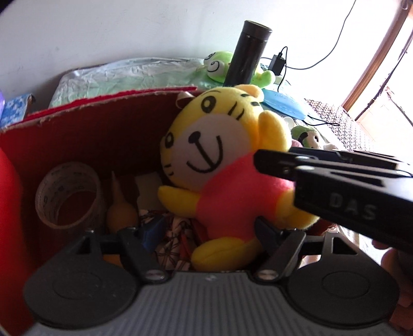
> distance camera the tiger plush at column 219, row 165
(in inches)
6.1 in
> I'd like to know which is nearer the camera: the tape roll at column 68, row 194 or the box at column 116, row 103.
The box
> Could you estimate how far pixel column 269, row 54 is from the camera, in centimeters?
62.9 cm
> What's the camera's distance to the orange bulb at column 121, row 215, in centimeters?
18.5 cm
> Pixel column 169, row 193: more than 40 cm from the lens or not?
No
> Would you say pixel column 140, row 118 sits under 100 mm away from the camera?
No
